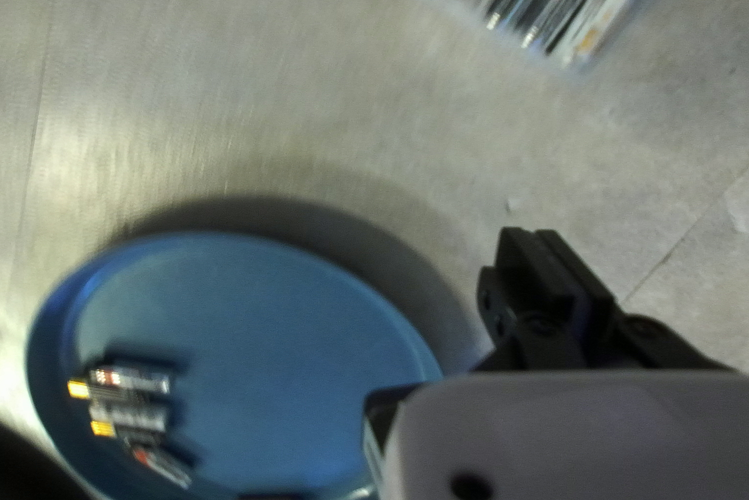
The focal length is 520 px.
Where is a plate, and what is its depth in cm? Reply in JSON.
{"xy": [234, 314], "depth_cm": 29.2}
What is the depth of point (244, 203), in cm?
26.2
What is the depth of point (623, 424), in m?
0.070
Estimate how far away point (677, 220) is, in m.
0.239
